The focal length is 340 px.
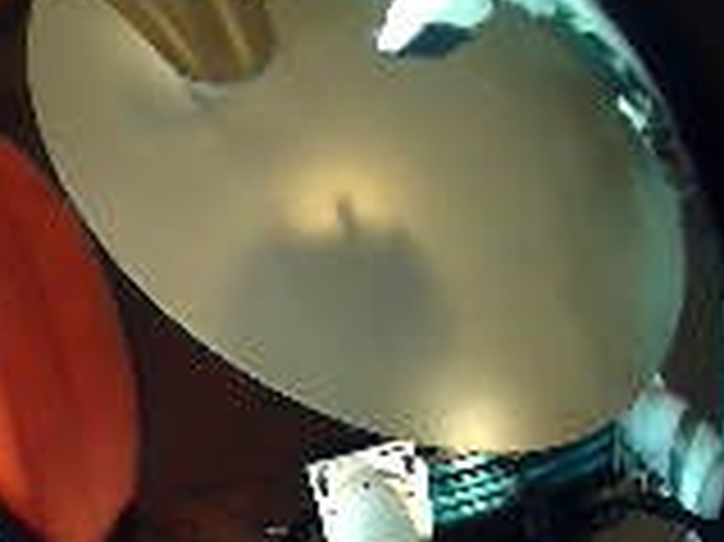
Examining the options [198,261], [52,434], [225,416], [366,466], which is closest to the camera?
[198,261]

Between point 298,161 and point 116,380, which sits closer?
point 298,161

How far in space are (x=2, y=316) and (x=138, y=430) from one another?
2.294 ft

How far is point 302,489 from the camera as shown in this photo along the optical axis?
0.99 meters

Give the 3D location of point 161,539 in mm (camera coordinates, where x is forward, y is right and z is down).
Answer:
(905, -651, 1042)

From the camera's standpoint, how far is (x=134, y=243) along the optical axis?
0.29m

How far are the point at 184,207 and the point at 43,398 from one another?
60.3 cm

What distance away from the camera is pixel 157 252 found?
29.6 cm

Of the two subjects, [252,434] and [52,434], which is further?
[252,434]

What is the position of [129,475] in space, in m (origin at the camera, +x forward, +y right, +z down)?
(0.850, -0.734, 0.705)

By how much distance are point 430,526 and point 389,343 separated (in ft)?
0.84

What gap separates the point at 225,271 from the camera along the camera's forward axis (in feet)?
1.00

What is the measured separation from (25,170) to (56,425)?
920mm

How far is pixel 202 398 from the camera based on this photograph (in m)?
0.95

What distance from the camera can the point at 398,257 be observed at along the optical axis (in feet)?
1.09

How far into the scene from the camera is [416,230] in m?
0.34

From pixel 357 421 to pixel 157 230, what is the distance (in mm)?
263

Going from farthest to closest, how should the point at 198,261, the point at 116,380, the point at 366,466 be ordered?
the point at 116,380, the point at 366,466, the point at 198,261

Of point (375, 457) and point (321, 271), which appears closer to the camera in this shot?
point (321, 271)

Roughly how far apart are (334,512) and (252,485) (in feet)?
2.57

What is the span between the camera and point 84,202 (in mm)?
286

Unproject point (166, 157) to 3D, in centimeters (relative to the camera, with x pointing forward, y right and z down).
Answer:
(30.2, -16.6, -12.0)

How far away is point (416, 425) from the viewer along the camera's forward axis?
33.1 cm
